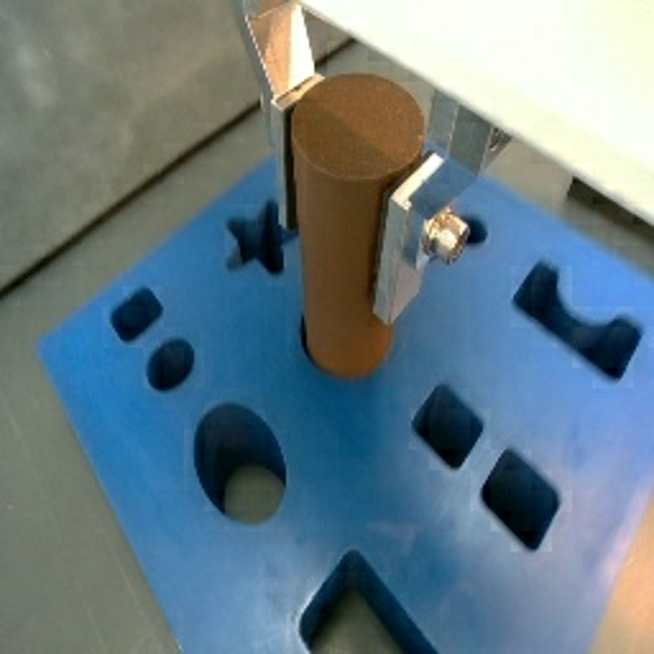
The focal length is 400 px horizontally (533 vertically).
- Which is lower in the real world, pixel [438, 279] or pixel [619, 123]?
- pixel [438, 279]
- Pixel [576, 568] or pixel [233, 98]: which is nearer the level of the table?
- pixel [233, 98]
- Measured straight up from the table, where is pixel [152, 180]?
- roughly 0 millimeters
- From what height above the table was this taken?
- roughly 201 millimeters
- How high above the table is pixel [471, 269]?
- roughly 50 millimeters
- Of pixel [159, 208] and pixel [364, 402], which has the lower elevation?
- pixel [159, 208]
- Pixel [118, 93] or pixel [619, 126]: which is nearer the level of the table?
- pixel [118, 93]
